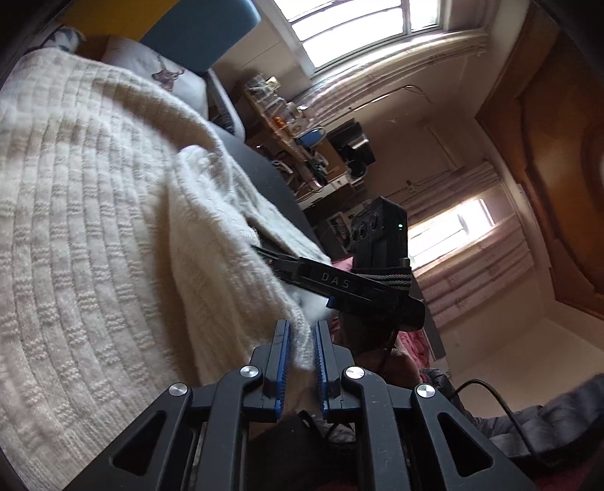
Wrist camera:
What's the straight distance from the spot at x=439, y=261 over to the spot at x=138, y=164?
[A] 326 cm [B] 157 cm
[A]
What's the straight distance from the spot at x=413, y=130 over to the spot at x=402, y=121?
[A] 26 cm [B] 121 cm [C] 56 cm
[A]
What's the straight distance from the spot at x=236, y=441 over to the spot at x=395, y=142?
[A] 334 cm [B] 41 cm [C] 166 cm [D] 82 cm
[A]
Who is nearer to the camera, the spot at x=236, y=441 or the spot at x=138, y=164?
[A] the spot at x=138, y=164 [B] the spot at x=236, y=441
[B]
